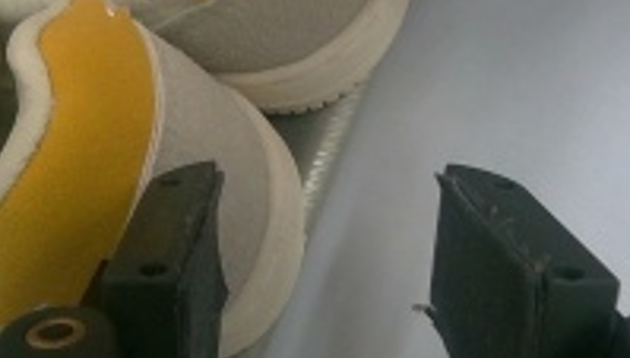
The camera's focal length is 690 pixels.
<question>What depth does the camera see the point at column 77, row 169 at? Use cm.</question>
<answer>8.1 cm</answer>
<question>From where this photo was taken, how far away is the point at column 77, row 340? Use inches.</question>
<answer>2.5 in</answer>
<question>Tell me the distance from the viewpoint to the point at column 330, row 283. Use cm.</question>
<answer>15.2 cm</answer>
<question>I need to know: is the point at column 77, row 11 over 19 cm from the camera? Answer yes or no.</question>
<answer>no</answer>
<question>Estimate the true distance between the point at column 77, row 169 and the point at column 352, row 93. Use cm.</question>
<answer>8.8 cm</answer>
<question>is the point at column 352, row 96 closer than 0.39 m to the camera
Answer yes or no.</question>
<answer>yes</answer>
